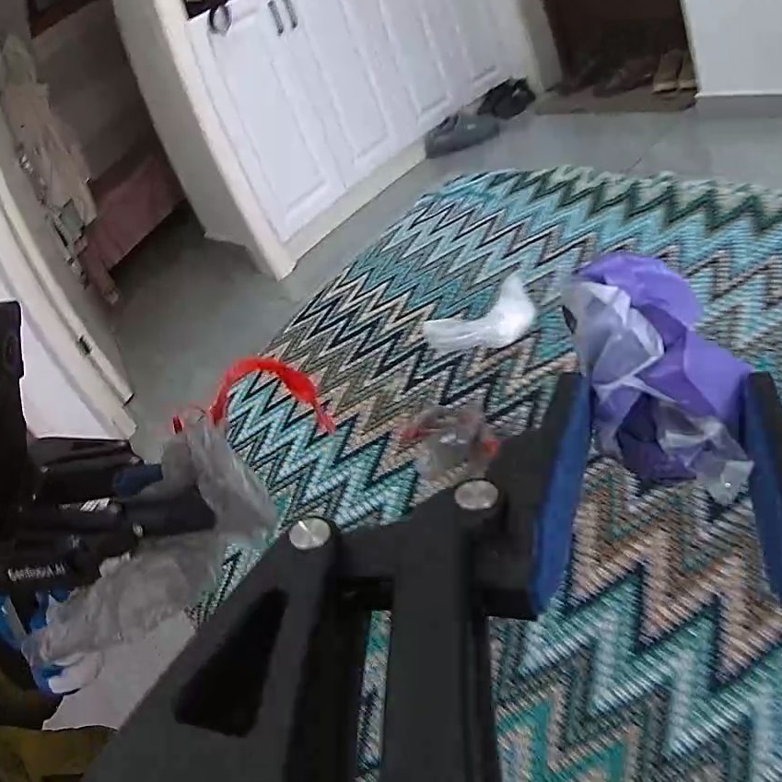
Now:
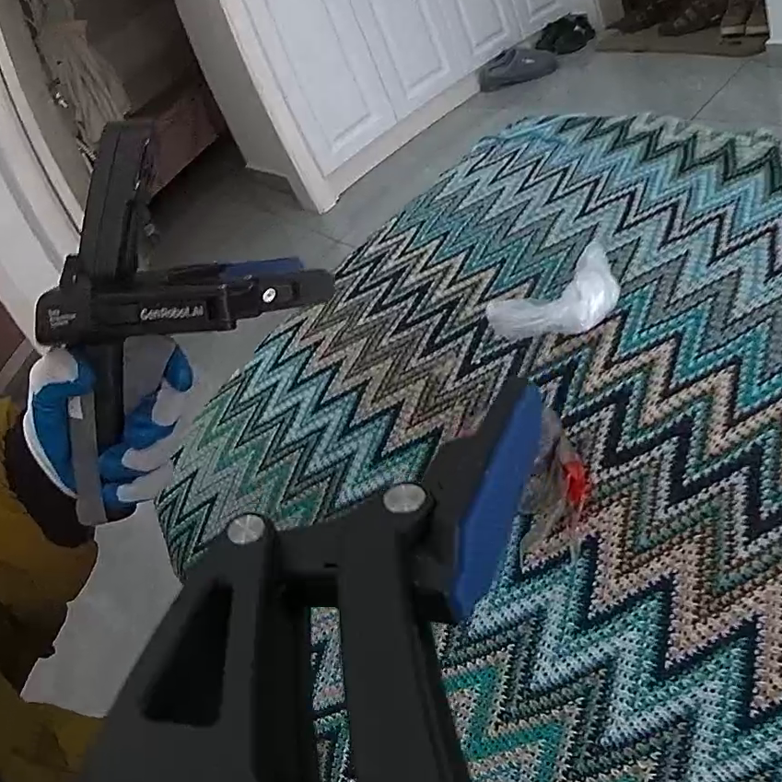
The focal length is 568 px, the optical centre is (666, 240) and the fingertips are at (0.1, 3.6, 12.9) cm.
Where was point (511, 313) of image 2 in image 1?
[445, 335]
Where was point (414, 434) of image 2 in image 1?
[367, 439]
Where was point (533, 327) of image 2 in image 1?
[463, 343]
